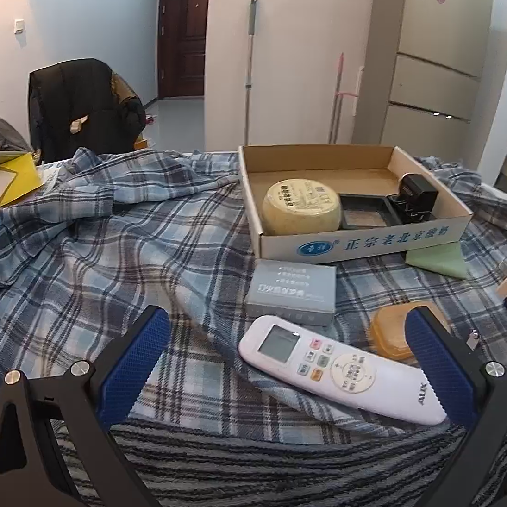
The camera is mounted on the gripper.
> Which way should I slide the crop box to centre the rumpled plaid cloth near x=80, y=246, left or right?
Left.
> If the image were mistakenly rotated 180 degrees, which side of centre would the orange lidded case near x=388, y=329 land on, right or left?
Left.
